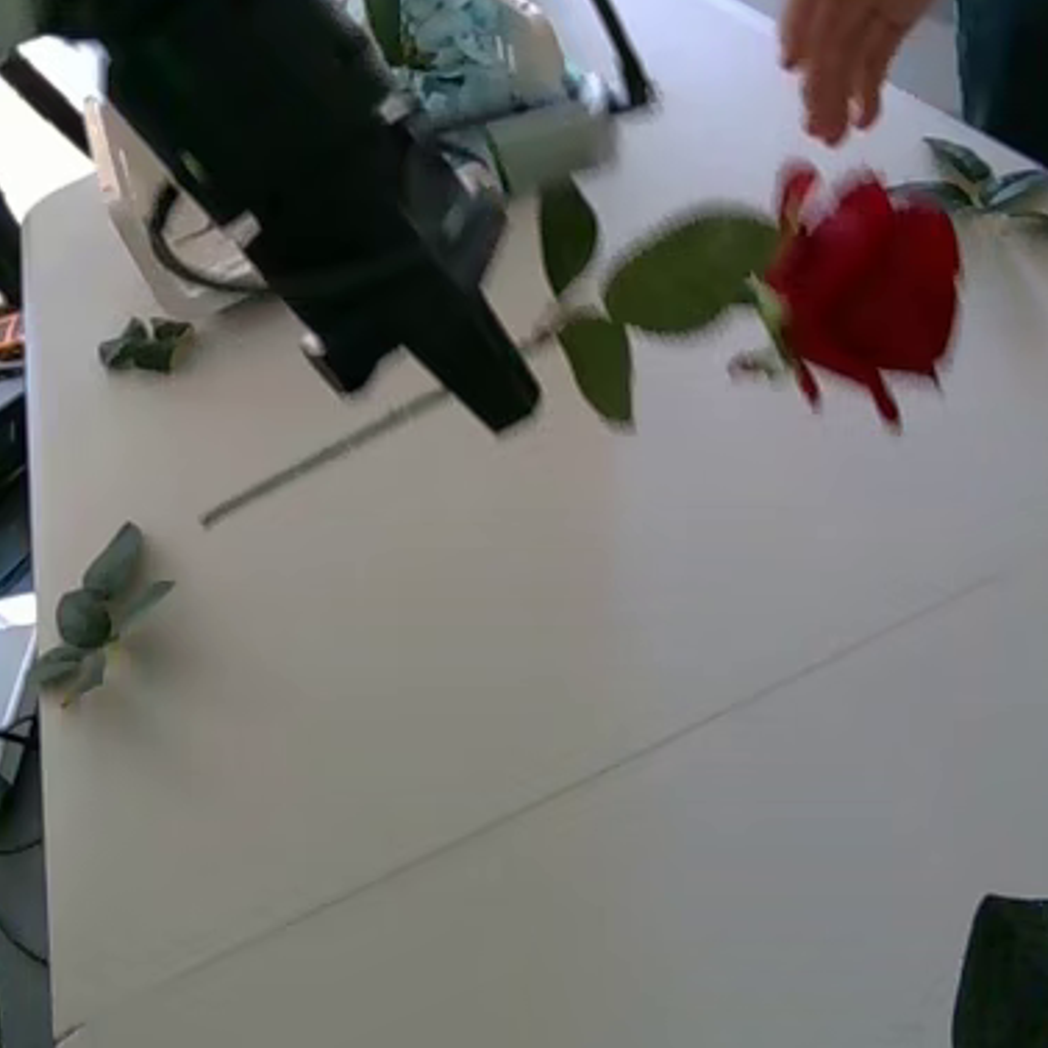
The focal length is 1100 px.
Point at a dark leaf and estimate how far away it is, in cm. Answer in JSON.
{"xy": [688, 276], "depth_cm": 37.0}
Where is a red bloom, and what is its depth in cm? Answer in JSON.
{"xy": [868, 284], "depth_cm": 35.4}
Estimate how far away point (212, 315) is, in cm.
88.1
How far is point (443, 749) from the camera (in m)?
0.54
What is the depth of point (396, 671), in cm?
57.8
